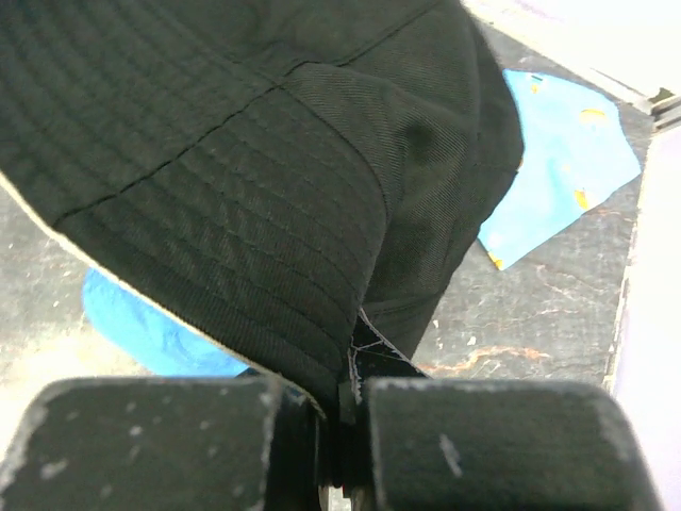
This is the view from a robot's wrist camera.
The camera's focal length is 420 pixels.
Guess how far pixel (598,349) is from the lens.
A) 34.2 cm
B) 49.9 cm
B
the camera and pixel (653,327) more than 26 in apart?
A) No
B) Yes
A
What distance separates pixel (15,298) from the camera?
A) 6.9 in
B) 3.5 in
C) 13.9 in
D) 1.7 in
C
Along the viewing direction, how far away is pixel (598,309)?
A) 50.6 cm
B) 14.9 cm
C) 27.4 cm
A
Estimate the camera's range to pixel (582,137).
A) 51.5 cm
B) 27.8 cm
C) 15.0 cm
A
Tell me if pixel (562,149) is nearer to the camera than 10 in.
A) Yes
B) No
B
